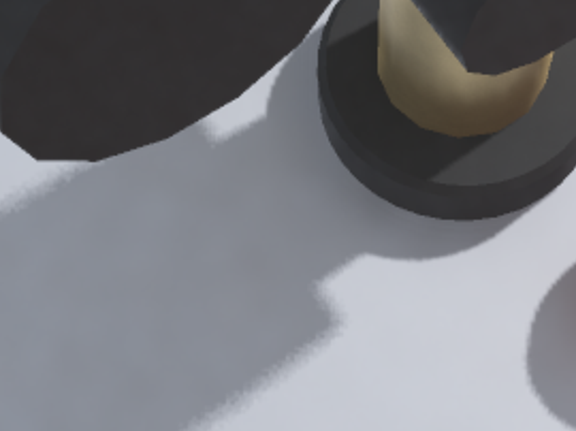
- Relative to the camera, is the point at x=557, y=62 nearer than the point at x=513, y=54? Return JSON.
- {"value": false}
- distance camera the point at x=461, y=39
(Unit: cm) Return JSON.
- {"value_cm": 51.0}
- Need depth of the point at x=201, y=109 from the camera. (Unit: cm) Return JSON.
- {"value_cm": 39.5}
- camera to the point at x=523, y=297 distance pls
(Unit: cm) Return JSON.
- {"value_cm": 66.8}
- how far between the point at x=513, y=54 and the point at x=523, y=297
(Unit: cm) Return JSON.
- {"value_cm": 15.6}
